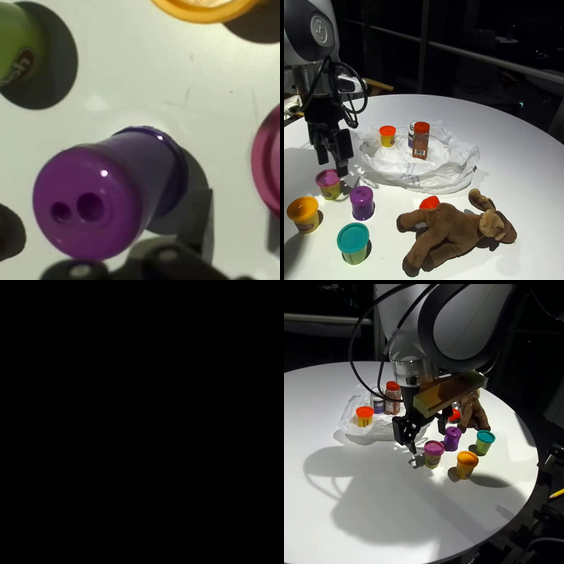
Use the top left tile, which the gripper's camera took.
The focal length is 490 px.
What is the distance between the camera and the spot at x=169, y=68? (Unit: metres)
0.230 m.

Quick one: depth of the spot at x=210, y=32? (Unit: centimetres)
21.8 cm.

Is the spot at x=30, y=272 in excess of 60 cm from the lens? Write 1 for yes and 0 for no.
0

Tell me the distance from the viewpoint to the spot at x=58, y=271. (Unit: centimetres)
11.4 cm.

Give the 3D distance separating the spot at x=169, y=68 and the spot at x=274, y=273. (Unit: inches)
4.3 in.

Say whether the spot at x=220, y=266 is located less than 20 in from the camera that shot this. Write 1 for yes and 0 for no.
1

